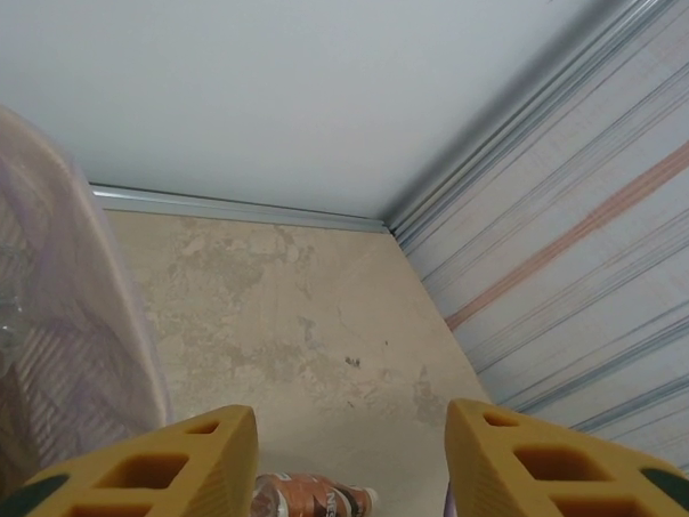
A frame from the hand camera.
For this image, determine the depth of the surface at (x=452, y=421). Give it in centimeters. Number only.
8.7

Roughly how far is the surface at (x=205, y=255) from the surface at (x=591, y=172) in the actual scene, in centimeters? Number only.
69.4

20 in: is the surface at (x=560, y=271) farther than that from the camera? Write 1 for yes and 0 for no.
1

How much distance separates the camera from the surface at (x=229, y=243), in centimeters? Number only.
67.2

